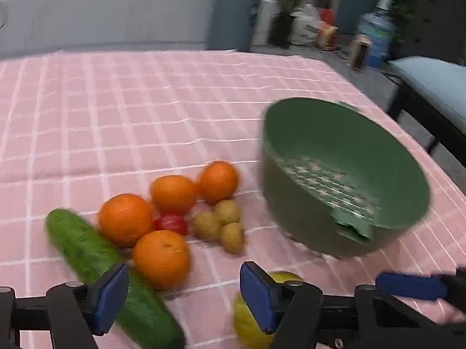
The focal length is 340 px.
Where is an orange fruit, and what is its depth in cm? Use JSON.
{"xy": [160, 255], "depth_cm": 23.7}
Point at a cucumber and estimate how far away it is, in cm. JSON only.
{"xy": [145, 318], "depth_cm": 20.7}
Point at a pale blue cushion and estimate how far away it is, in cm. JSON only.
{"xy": [462, 96], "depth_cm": 51.4}
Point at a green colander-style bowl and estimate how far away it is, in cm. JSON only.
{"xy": [342, 184], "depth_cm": 38.0}
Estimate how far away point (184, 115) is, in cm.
43.8
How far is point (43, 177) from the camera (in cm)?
32.3
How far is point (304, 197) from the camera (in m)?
0.244
